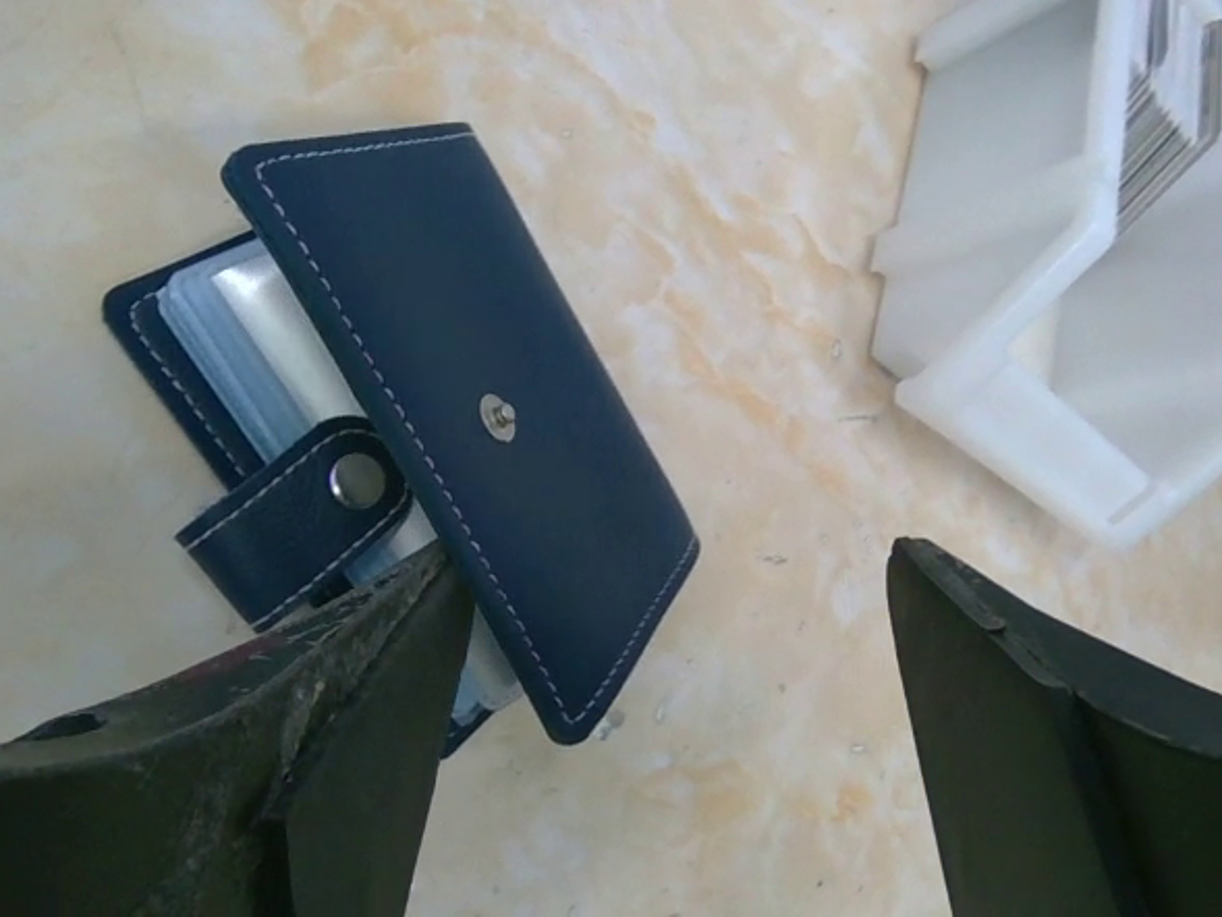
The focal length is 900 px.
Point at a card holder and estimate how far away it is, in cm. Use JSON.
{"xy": [378, 210], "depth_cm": 14.4}
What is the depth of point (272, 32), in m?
0.176
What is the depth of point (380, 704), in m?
0.106
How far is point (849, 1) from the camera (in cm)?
30.1
